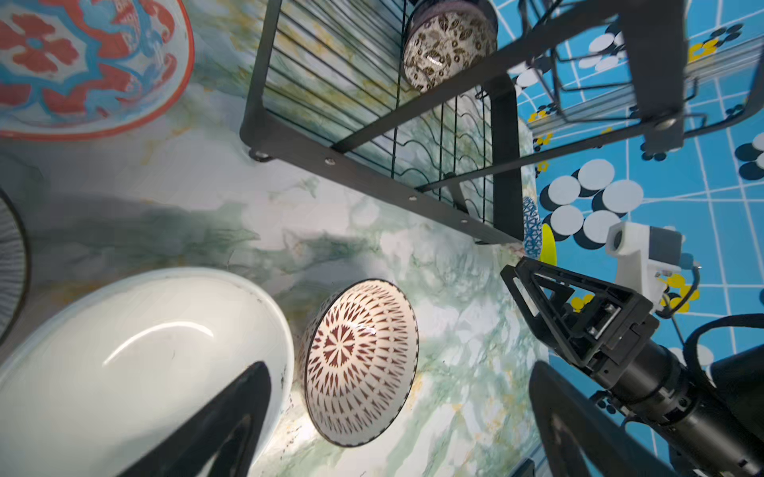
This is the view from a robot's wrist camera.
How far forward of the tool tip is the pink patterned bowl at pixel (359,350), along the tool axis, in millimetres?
122
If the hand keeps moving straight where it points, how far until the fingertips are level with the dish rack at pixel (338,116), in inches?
9.9
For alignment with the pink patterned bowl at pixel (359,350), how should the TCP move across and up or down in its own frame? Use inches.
left by 1.4, then down by 5.3
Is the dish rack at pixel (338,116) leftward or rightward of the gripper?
left
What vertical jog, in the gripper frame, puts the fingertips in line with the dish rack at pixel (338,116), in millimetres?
up by 55
